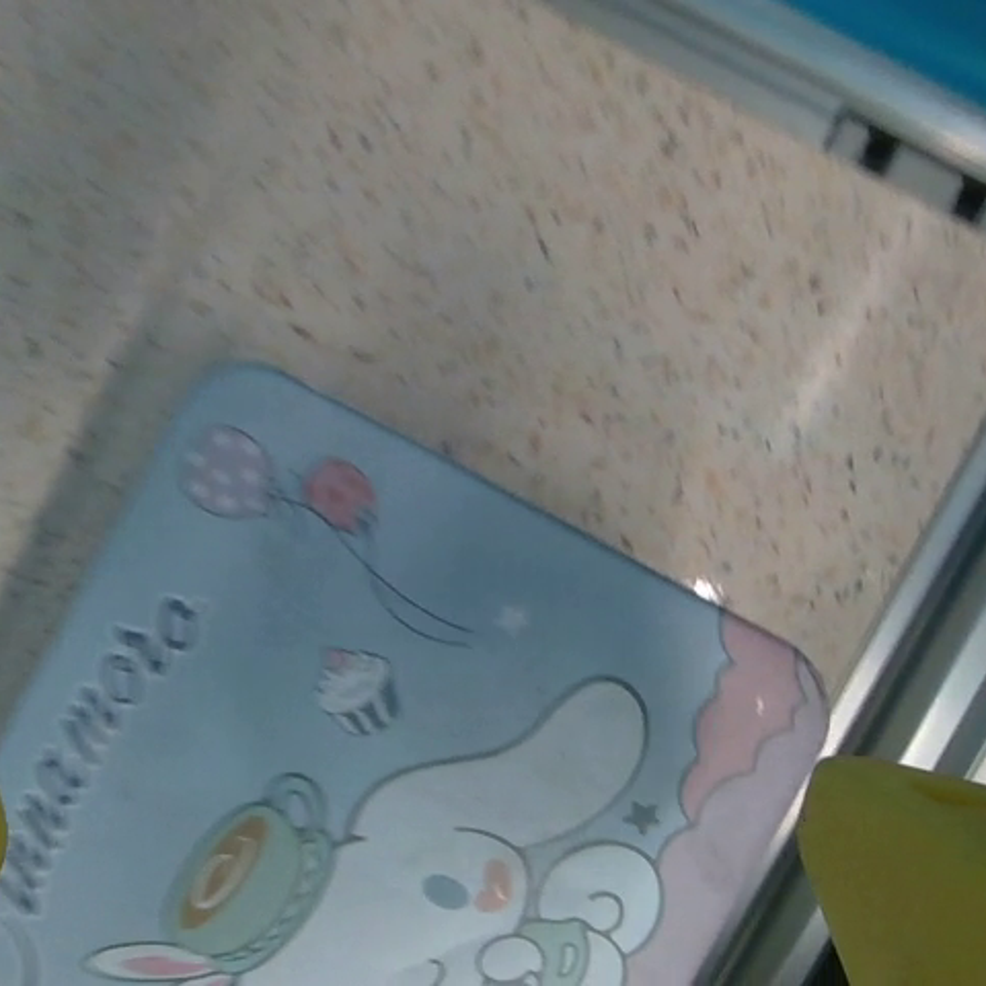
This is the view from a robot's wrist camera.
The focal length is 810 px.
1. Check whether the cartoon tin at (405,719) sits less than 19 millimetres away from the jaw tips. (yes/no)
no
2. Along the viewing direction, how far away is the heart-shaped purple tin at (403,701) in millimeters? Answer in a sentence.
I can't spot any heart-shaped purple tin.
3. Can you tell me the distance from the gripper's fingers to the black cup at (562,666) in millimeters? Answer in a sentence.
I can't answer that: there isn't a black cup in the photo.
